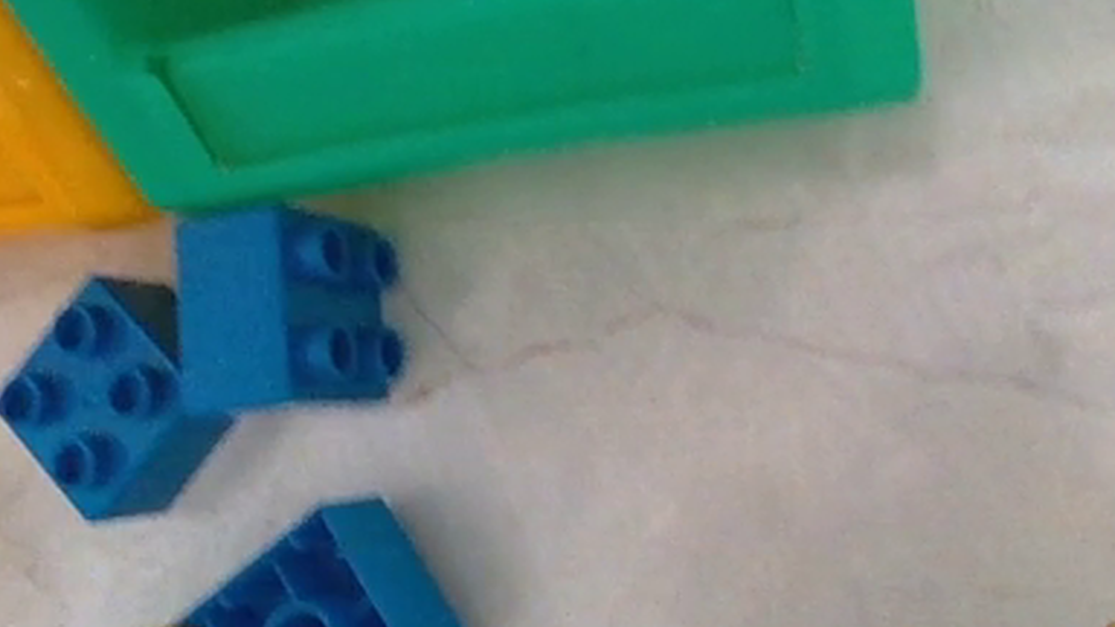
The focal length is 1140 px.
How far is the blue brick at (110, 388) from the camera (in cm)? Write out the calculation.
Physical span ≈ 3.5 cm
Endpoints: (51, 328), (192, 470)
Apparent span = sqrt((192 - 51)^2 + (470 - 328)^2) = 200 px
Depth = focal length * physical span / apparent span = 1140 * 3.5 / 200 = 19.9 cm
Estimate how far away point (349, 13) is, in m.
0.16
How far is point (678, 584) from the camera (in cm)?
18.3
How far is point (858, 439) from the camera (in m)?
0.18
